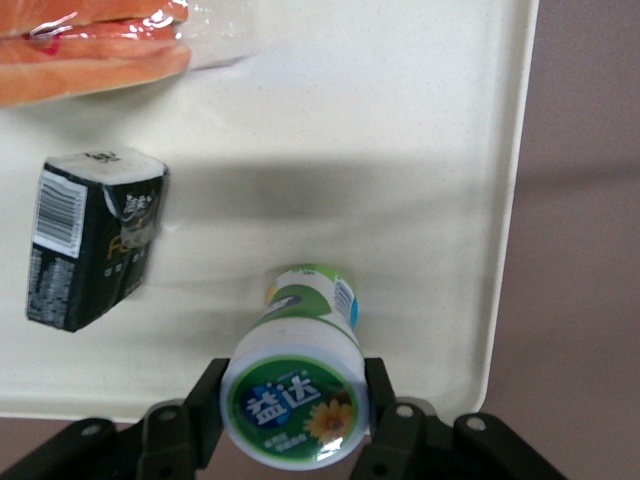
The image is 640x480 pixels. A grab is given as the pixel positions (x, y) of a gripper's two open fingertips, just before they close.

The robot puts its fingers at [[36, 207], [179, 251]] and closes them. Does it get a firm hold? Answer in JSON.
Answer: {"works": true}

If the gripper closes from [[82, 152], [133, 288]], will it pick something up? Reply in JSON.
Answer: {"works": false, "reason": "finger_hits_object"}

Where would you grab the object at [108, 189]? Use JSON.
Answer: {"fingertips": [[28, 243], [174, 294]]}

